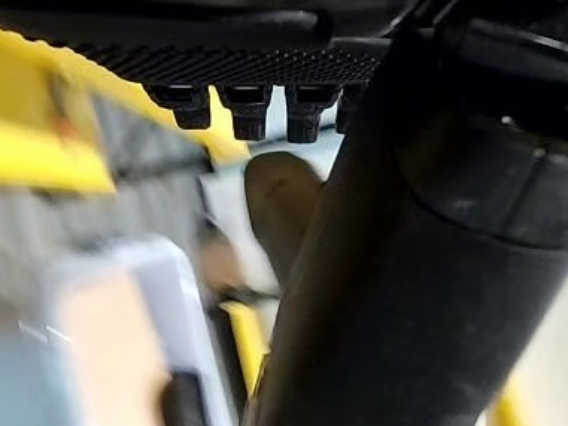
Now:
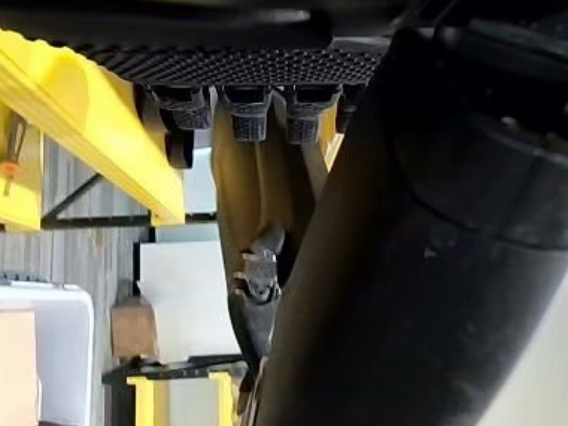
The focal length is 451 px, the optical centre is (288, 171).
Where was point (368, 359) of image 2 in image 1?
on the gripper
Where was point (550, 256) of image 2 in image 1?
on the gripper
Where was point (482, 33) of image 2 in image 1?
on the gripper
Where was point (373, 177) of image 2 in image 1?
on the gripper
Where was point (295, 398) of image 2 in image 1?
on the gripper
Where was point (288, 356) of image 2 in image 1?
on the gripper
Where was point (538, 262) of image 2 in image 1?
on the gripper
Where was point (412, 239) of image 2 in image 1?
on the gripper
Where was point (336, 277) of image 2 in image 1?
on the gripper
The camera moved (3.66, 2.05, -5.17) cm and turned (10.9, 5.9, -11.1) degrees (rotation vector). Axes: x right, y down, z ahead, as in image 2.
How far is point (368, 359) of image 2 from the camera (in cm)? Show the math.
Same point in image 1: it moves with the camera, so can't triangulate
Depth by eye ~ 7.7 cm
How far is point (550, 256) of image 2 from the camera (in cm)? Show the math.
Same point in image 1: it moves with the camera, so can't triangulate
Depth by eye ~ 6.3 cm
